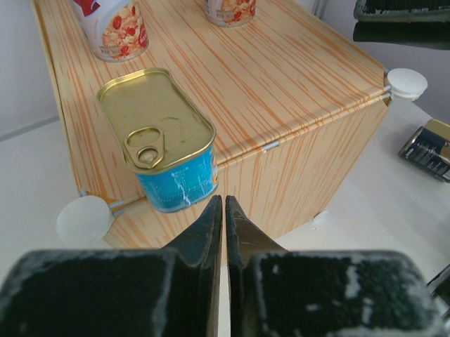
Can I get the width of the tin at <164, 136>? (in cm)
The tin at <164, 136>: about 5.4 cm.

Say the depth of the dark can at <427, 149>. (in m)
Maybe 0.543 m.

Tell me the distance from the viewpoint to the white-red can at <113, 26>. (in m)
0.269 m from the camera.

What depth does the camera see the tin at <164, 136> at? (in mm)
Estimated at 163 mm.

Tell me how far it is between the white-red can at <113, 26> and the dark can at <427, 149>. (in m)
approx 0.592 m

